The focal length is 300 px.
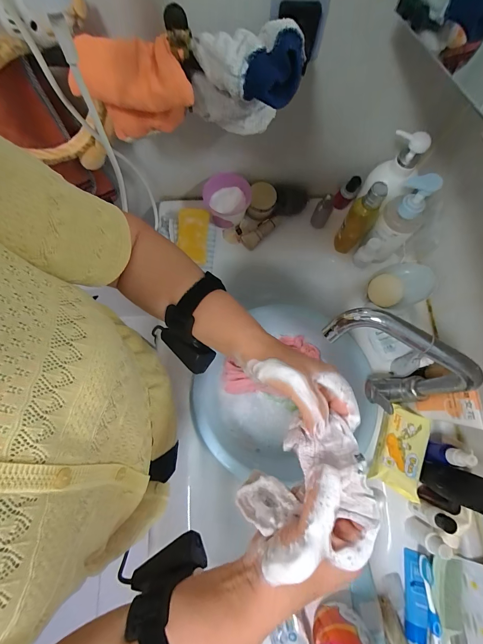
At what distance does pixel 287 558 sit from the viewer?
210 mm

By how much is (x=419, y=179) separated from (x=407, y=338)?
0.246 m

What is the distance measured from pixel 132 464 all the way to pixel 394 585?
444mm

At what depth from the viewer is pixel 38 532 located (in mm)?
196

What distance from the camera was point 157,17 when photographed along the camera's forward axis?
30.9 cm

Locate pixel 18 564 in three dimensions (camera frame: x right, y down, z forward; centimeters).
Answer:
(-13.8, 15.0, 18.3)

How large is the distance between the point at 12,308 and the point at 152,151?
418mm

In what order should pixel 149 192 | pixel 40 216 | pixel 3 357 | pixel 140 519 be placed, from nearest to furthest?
1. pixel 3 357
2. pixel 40 216
3. pixel 140 519
4. pixel 149 192

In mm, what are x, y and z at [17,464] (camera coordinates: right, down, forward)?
(-146, 93, 193)

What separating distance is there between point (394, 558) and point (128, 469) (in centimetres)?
44.6

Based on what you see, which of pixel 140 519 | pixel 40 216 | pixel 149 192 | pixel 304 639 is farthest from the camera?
pixel 149 192

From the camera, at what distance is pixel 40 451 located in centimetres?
20.4

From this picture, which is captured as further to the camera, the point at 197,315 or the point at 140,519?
the point at 140,519

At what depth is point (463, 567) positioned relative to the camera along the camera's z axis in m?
0.434

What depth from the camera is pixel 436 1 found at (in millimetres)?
335

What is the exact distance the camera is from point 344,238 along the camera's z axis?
0.560 m

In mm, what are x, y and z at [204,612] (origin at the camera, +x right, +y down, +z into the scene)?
(-28, 221, 226)

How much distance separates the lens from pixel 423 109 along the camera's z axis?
1.408 feet

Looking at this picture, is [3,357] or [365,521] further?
[365,521]

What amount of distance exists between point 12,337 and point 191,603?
0.241 meters

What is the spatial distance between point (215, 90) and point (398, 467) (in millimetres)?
571

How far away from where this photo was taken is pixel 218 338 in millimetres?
298

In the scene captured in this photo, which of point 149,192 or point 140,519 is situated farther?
point 149,192
